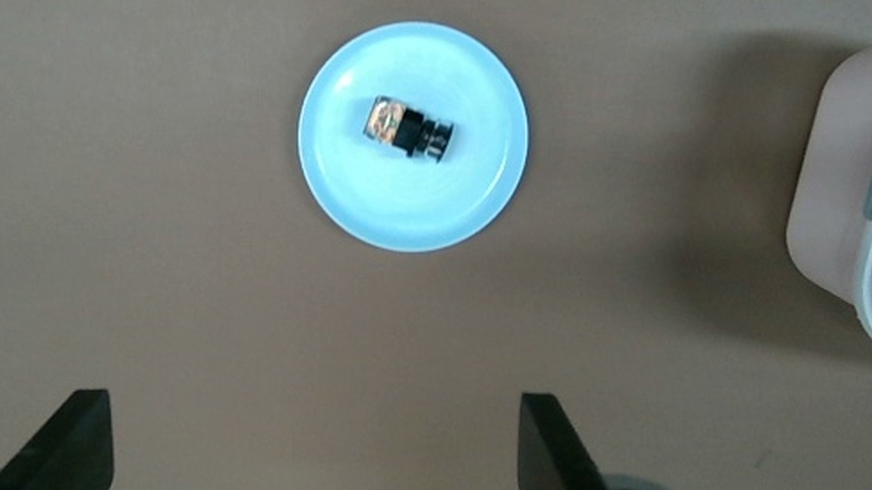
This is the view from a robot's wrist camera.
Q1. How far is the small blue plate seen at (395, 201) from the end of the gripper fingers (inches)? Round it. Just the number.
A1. 17

